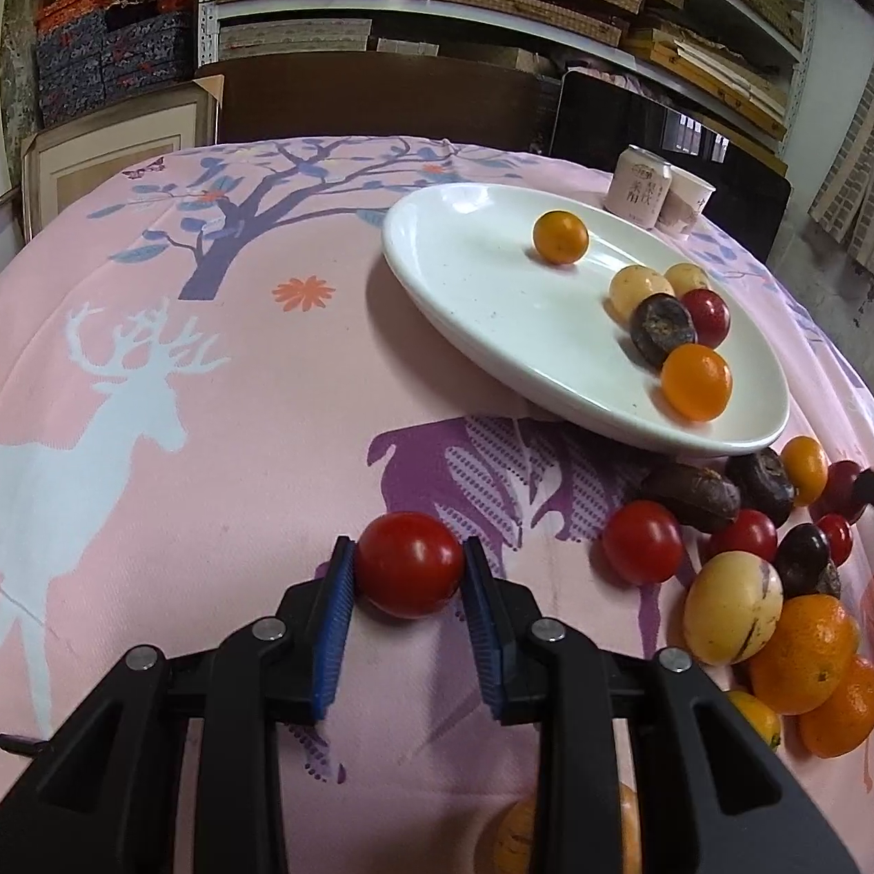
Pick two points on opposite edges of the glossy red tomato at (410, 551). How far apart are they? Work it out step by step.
Real size ~ 3.0 cm
Edges: (404, 619), (414, 511)
Apparent size = sqrt((414 - 404)**2 + (619 - 511)**2) = 108 px
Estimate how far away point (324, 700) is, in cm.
6.8
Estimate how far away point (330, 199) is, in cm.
29.8
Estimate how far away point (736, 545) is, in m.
0.123
